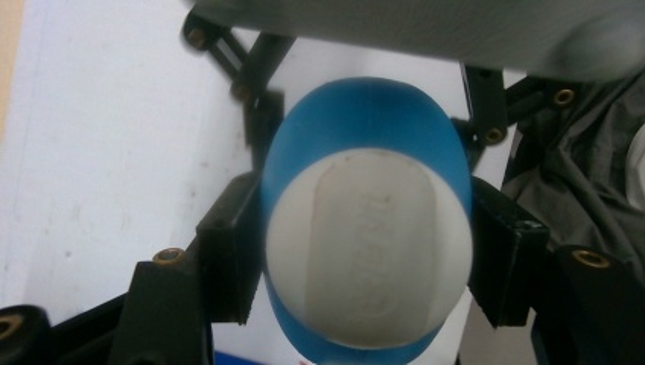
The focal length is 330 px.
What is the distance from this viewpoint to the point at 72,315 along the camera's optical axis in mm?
343

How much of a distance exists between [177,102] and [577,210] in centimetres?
47.6

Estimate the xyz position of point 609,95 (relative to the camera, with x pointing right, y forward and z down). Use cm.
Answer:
(35.2, 40.2, -10.8)

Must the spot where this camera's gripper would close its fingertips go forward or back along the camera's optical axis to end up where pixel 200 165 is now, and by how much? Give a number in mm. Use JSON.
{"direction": "forward", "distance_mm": 216}

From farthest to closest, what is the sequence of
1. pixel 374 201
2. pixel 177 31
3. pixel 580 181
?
pixel 580 181, pixel 177 31, pixel 374 201

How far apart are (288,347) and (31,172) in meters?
0.320

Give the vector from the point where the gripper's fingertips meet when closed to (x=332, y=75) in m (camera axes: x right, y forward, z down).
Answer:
(0.000, 0.207, -0.112)

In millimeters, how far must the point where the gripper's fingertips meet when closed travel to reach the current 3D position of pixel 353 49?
247

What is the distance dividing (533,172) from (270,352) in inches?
17.09

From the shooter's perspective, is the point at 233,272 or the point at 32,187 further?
the point at 32,187

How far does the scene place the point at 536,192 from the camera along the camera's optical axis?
1.475 ft

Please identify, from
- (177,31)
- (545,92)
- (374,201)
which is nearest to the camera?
(374,201)

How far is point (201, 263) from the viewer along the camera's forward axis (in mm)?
71

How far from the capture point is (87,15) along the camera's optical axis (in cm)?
32.9

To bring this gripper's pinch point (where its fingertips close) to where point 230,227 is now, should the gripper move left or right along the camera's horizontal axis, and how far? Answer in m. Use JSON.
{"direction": "left", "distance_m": 0.029}

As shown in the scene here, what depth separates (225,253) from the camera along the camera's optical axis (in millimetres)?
72

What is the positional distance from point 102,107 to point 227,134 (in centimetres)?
13.2

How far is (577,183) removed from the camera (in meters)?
0.404

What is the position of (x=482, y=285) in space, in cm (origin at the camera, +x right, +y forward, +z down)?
(4.1, 8.5, 2.6)

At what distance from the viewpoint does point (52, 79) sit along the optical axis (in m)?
0.333

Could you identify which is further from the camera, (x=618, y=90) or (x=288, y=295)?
(x=618, y=90)

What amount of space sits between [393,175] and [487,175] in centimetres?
29.0

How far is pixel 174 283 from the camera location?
2.47 inches

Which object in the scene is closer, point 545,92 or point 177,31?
point 545,92

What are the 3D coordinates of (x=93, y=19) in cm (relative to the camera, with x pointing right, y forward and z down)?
(-23.0, 32.9, -16.5)

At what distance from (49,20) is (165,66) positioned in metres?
0.127

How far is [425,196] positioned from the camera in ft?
0.219
